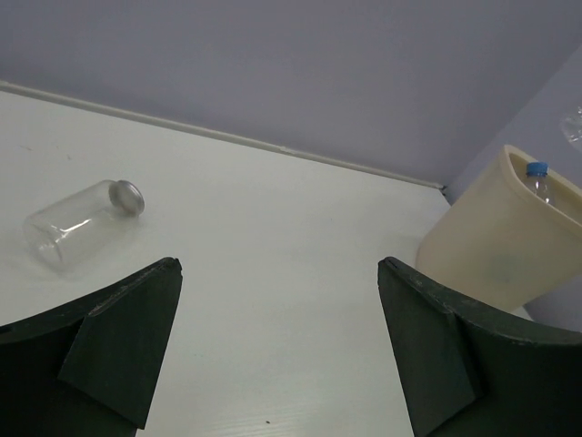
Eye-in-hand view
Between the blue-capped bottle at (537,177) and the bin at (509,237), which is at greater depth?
the blue-capped bottle
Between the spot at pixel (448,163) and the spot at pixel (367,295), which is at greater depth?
the spot at pixel (448,163)
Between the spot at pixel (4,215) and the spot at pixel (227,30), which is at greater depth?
the spot at pixel (227,30)
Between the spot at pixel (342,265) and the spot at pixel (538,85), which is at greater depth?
the spot at pixel (538,85)
